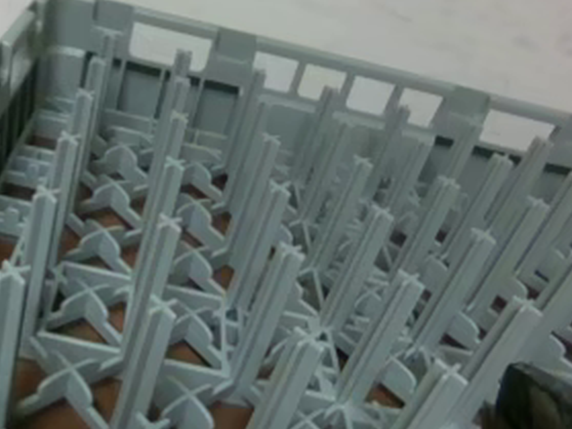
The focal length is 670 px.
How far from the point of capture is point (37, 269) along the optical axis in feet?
0.918

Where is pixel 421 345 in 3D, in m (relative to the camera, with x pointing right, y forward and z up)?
(0.073, 0.400, -0.073)

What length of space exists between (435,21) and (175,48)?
0.236m

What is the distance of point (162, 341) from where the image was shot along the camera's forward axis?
236mm

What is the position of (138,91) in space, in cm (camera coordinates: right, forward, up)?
(-11.6, 51.0, 9.7)

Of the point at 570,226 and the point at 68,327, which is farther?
the point at 570,226

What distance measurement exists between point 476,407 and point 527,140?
304 mm

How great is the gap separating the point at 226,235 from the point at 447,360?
14.7 cm

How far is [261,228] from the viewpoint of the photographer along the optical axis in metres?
0.349

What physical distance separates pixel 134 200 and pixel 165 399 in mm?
173

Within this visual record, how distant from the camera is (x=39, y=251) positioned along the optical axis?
0.276 m

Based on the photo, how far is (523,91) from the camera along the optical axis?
64.7 cm

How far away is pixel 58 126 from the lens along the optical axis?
47.6 centimetres

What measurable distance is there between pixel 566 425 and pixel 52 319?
0.901 feet

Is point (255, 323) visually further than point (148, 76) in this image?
No

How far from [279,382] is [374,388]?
0.120 metres

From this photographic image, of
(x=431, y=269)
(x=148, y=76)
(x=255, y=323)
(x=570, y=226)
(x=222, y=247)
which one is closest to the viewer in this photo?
(x=255, y=323)

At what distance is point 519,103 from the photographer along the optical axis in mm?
562

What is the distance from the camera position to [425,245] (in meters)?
0.444

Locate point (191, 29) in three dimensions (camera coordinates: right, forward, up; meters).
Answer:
(-0.072, 0.498, 0.141)

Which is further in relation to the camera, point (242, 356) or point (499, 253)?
point (499, 253)

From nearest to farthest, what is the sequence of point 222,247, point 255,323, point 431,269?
point 255,323, point 222,247, point 431,269

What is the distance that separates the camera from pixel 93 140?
472 mm
